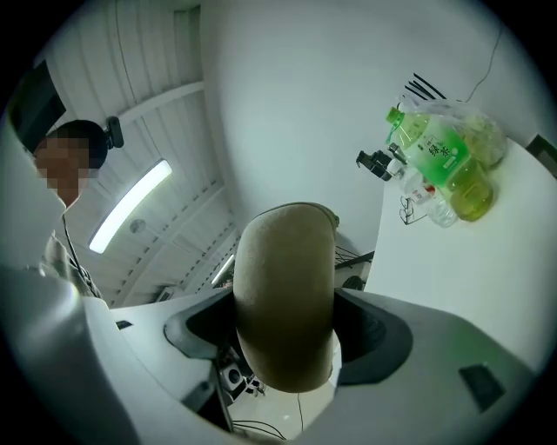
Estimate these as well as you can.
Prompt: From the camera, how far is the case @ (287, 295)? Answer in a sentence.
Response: The z-distance from the camera to the case @ (287, 295) is 3.1 inches.

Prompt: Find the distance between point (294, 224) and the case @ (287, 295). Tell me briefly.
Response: The distance from point (294, 224) to the case @ (287, 295) is 1.9 inches.

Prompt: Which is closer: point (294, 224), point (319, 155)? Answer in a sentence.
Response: Out of point (294, 224) and point (319, 155), closest to the camera is point (294, 224).

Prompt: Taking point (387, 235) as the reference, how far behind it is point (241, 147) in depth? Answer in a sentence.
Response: Subtracting the depth of point (387, 235) from that of point (241, 147) gives 38.2 inches.

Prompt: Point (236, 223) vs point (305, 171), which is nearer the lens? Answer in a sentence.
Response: Of point (236, 223) and point (305, 171), nearest the camera position is point (305, 171).

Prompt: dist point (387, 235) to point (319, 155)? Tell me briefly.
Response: The estimated distance from point (319, 155) to point (387, 235) is 33.9 inches.

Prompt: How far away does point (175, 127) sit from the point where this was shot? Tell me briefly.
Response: Judging by eye, point (175, 127) is 43.2 inches from the camera.

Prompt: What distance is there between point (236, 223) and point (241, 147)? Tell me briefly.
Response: The estimated distance from point (241, 147) to point (236, 223) is 110.2 inches.

